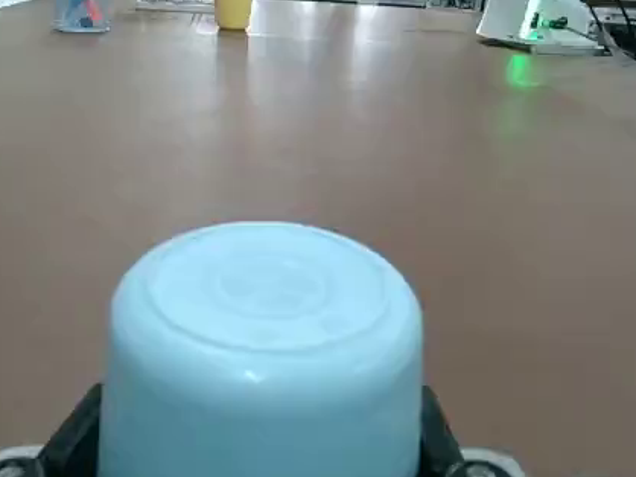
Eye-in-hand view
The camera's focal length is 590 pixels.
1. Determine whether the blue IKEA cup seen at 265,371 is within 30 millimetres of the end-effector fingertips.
No.
